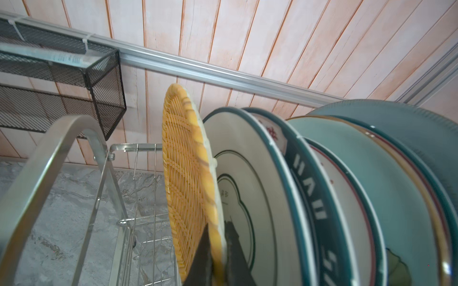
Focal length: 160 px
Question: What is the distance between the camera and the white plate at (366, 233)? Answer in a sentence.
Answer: That's 0.110 m.

